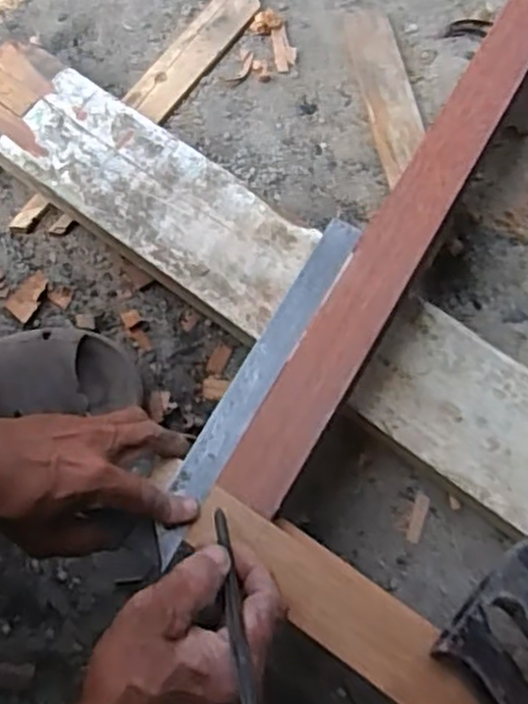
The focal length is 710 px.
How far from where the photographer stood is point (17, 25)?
0.792 meters

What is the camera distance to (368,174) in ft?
2.569

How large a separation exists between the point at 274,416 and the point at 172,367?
20.3cm

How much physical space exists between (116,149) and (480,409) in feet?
1.374

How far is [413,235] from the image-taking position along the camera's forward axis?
0.597 metres

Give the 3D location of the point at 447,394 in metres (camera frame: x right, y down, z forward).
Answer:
(0.156, 0.028, 0.684)

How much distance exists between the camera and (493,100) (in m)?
0.625

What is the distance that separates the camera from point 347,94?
0.794 m

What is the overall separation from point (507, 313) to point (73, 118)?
0.484 m

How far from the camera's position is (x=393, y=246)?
0.595 metres

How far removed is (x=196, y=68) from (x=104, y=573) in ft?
1.761

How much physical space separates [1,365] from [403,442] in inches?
14.83

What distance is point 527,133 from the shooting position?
0.794 metres

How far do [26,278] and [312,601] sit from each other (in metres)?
0.422

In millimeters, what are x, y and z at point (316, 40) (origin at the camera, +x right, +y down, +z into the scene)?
(63, -369, 805)

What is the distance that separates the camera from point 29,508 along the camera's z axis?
47.2 cm

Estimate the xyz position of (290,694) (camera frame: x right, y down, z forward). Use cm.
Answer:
(1.4, 27.6, 68.7)

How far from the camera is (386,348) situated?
0.688 meters
